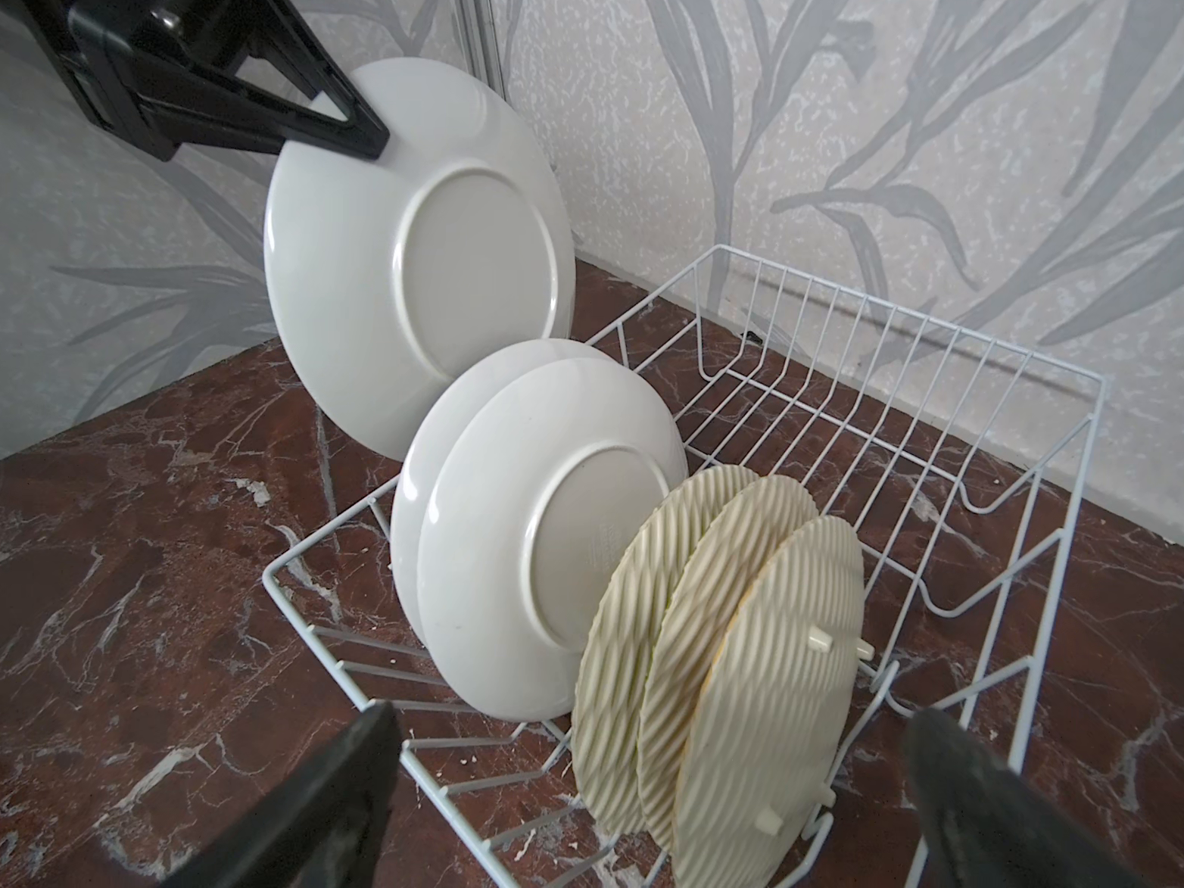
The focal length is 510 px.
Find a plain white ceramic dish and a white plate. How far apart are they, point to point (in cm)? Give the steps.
Plain white ceramic dish: pixel (419, 249), depth: about 24.8 cm
White plate: pixel (509, 362), depth: about 27.3 cm
Gap across the image: about 6.1 cm
Depth gap = 27.3 - 24.8 = 2.5 cm
Total distance = sqrt(gap across the image^2 + depth gap^2) = sqrt(6.1^2 + 2.5^2) = 6.6 cm
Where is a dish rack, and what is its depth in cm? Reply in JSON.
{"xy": [823, 384], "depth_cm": 54.9}
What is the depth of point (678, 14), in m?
0.51
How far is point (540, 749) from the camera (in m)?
0.32
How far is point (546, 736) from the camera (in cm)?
32.0
